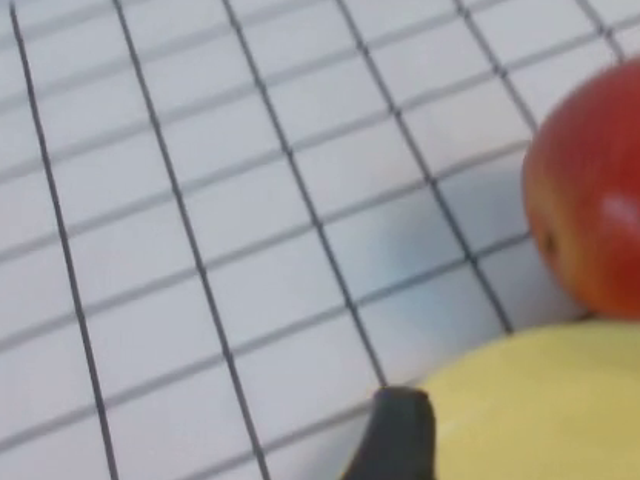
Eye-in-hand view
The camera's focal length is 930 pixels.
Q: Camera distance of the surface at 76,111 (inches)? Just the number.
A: 17.2
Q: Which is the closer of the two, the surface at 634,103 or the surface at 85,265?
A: surface at 634,103
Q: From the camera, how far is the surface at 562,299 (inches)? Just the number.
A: 13.2
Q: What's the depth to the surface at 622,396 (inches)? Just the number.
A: 12.1
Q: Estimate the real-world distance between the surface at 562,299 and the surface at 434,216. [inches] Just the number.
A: 2.5
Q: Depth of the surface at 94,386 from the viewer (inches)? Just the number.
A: 14.0
